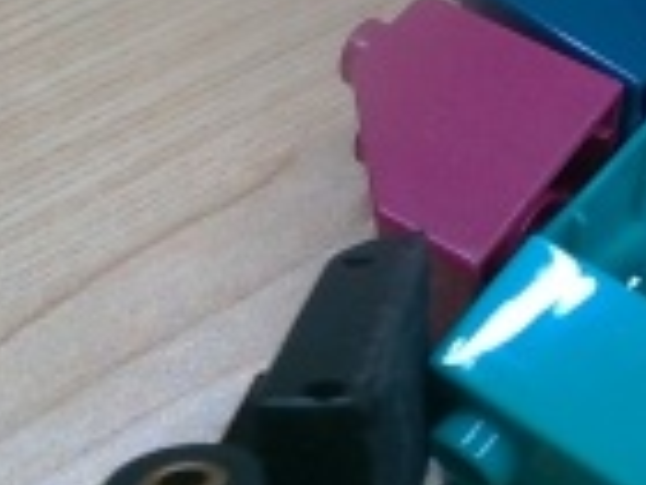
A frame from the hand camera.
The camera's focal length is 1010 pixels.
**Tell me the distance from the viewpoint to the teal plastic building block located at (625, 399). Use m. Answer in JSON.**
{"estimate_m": 0.078}

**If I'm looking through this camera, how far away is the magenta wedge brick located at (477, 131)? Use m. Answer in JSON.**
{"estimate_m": 0.112}

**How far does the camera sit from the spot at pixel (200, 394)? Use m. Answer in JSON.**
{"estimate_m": 0.134}

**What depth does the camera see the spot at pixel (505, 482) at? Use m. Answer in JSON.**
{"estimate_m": 0.082}

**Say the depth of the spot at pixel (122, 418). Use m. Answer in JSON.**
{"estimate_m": 0.134}

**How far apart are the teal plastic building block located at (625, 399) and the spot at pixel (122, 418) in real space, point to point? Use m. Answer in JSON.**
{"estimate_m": 0.075}

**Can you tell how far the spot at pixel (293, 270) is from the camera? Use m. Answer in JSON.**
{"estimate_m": 0.143}

